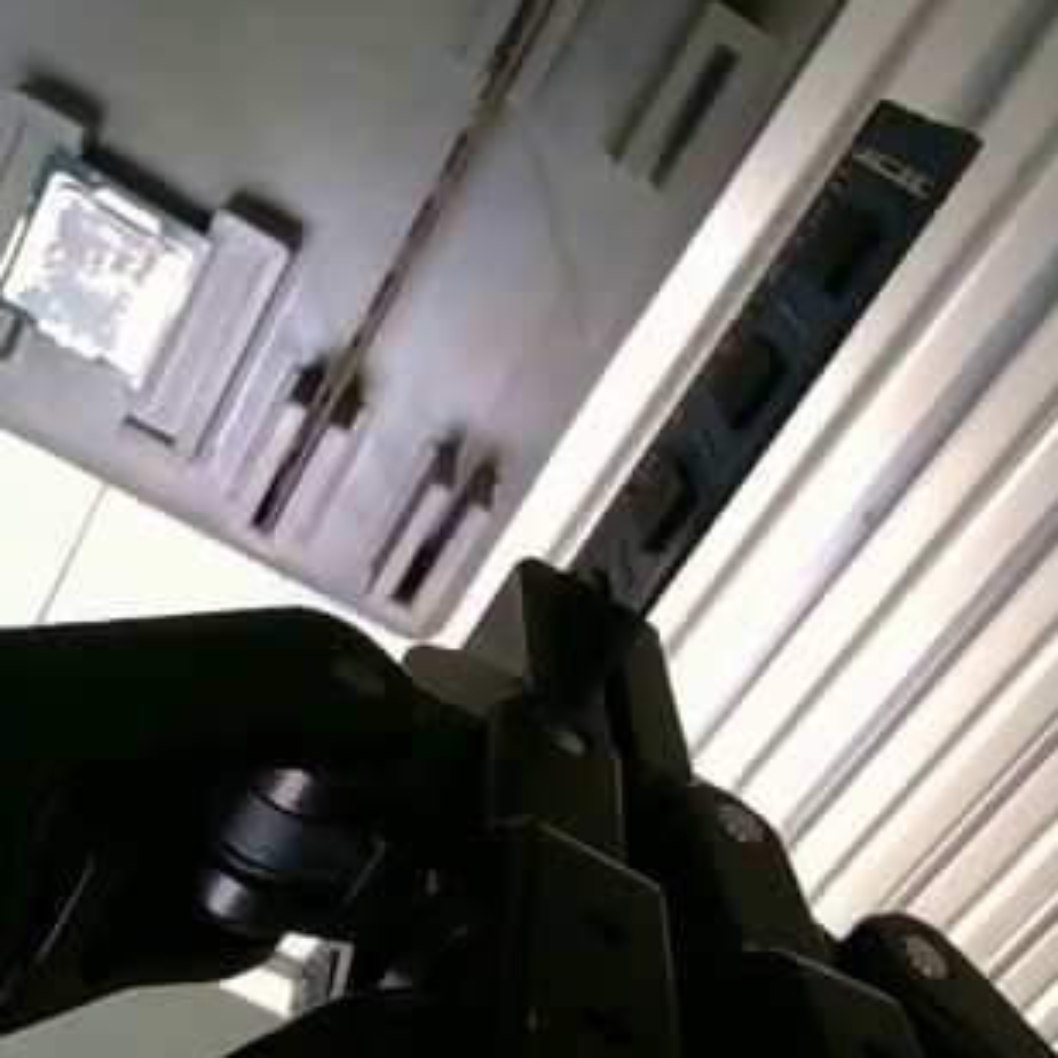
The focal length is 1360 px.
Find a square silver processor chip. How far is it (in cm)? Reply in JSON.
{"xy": [97, 273], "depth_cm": 28.5}
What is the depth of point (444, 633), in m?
0.345
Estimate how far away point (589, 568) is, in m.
0.159
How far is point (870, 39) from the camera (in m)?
0.281
